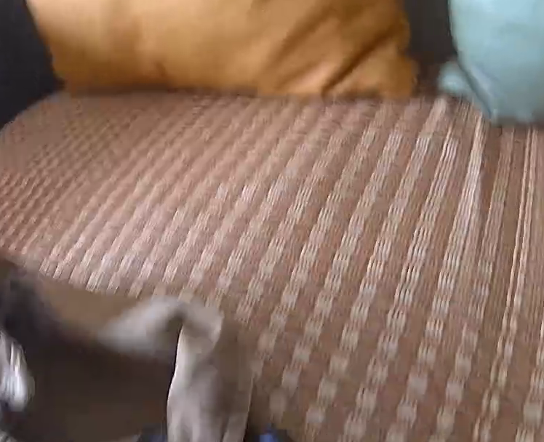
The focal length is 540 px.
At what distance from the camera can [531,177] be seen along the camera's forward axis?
32.8 cm

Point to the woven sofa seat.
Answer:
[420,293]

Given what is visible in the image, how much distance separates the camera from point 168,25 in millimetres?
482

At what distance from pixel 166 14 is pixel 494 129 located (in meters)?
0.300

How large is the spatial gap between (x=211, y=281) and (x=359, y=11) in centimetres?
24.0

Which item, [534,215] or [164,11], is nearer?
[534,215]

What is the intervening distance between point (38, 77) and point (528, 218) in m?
0.620

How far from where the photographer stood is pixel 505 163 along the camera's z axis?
0.342 m

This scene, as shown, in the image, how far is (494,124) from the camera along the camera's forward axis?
1.249ft

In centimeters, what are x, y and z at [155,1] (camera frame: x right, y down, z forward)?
(-10.2, -20.9, 47.3)

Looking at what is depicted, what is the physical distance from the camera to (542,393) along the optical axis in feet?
0.731

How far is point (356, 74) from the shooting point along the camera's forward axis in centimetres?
42.5

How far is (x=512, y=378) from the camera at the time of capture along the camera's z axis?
0.229 metres

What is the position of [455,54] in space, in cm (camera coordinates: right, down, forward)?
(15.1, -14.2, 41.9)

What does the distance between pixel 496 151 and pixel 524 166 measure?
0.078 ft

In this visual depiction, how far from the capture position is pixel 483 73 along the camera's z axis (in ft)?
1.267
